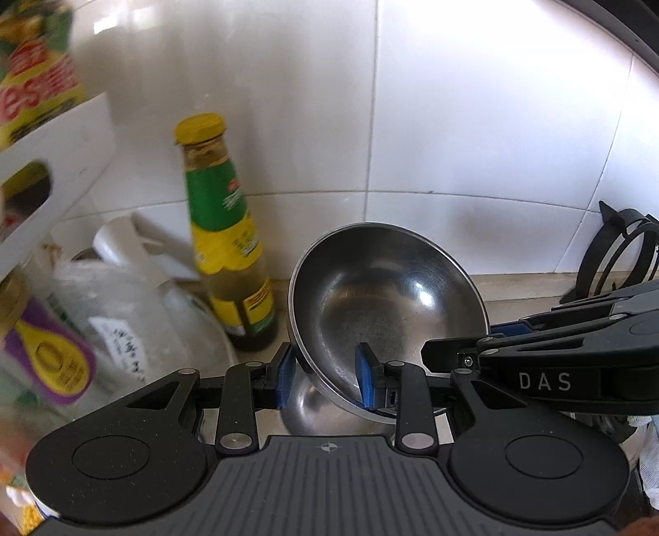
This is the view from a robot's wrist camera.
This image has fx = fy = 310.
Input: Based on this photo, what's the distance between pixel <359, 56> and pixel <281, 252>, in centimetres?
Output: 23.0 centimetres
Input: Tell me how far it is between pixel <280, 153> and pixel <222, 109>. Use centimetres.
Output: 7.2 centimetres
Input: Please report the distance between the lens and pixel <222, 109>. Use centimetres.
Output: 24.0 centimetres
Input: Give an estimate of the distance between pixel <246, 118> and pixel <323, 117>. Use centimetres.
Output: 7.1 centimetres
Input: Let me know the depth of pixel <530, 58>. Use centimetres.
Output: 19.9 centimetres
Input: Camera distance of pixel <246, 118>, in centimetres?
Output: 25.0 centimetres
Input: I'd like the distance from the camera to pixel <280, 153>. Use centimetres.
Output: 27.7 centimetres
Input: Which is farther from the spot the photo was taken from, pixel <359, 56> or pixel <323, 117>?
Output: Pixel <323, 117>
